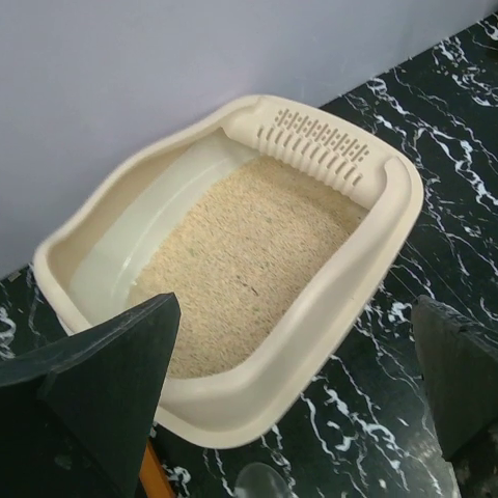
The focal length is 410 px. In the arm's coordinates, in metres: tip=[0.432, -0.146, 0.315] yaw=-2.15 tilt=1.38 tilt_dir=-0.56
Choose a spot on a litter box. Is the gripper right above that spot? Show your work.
Litter box: at (86, 265)
Spot straight below the gripper: (325, 416)
Gap right in the picture ≈ -0.251 m
Gap up in the picture ≈ 0.144 m
Picture right, in the arm's axes = (cos(yaw), sin(yaw)) = (cos(-2.15), sin(-2.15)) = (-0.547, -0.837)
Picture up, in the arm's axes = (-sin(yaw), cos(yaw)) = (0.837, -0.547)
Move = gap right · picture right + gap up · picture up = -0.251 · (-0.547, -0.837) + 0.144 · (0.837, -0.547) = (0.258, 0.131) m
Target = tip + move = (0.432, -0.146) + (0.258, 0.131) = (0.690, -0.015) m
Length of the move = √(0.258² + 0.131²) = 0.289 m
Lined up (within 0.02 m)? 0.289 ≥ 0.02, so no
